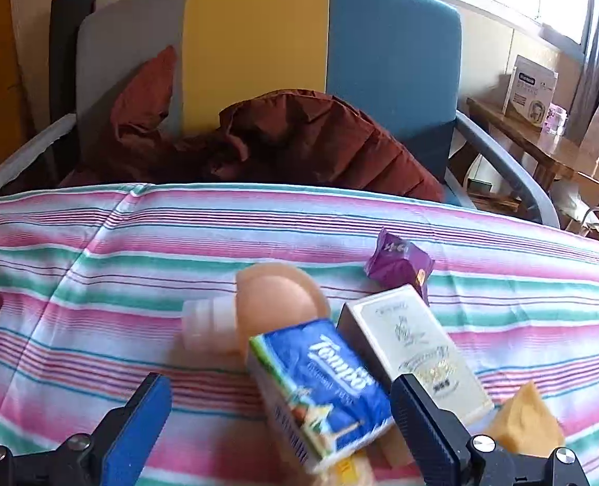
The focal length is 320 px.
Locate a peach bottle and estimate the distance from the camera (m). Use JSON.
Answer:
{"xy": [267, 305], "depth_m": 0.190}

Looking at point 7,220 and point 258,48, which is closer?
point 7,220

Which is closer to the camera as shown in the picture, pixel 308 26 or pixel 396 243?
pixel 396 243

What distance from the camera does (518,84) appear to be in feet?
2.566

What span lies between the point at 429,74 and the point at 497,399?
822 mm

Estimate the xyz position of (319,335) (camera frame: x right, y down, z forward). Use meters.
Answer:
(0.011, 0.049, 0.165)

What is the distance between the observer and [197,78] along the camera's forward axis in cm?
74.3

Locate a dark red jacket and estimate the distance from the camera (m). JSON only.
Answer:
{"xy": [303, 143], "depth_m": 0.489}

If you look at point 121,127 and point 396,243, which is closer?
point 396,243

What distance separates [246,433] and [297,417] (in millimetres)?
57

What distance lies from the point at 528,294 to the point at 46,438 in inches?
17.07

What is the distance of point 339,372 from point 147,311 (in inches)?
6.04

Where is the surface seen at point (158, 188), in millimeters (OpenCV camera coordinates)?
(-168, -70, 358)

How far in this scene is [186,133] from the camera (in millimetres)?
821

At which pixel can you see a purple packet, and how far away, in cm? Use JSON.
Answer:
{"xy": [400, 258], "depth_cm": 24.2}

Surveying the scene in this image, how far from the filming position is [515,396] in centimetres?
15.6

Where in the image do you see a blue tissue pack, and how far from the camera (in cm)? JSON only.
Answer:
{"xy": [324, 388], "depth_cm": 13.6}

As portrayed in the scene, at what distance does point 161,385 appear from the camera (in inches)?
3.77

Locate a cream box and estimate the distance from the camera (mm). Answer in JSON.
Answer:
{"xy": [418, 346], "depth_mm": 162}

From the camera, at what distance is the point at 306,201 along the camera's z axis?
0.346 metres

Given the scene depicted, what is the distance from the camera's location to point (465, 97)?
1.011m

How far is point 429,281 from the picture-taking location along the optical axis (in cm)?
27.2

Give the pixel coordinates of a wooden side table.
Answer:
(559, 154)
